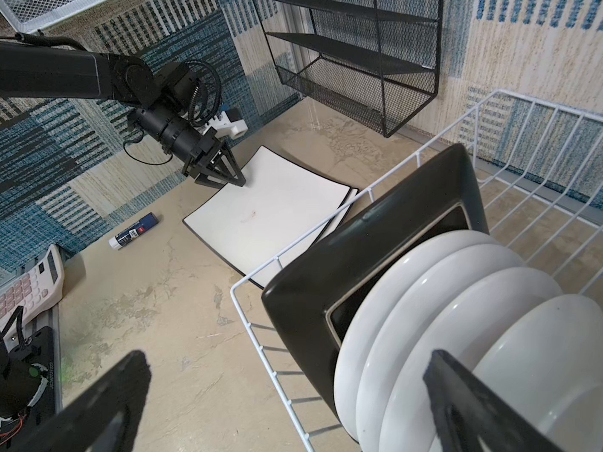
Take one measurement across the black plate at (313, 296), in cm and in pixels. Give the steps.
Physical size ≈ 20.1 cm
Edge pixels: (293, 357), (466, 153)
Apparent size = sqrt((466 - 293)^2 + (357 - 153)^2) = 267 px
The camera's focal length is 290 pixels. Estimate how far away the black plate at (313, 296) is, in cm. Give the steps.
Distance = focal length * physical size / apparent size = 290 * 20.1 / 267 = 21.8 cm
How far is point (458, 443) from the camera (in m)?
0.081
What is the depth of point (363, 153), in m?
0.569
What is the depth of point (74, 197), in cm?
63.6
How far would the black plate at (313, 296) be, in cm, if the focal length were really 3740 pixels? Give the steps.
Distance = focal length * physical size / apparent size = 3740 * 20.1 / 267 = 281.6 cm
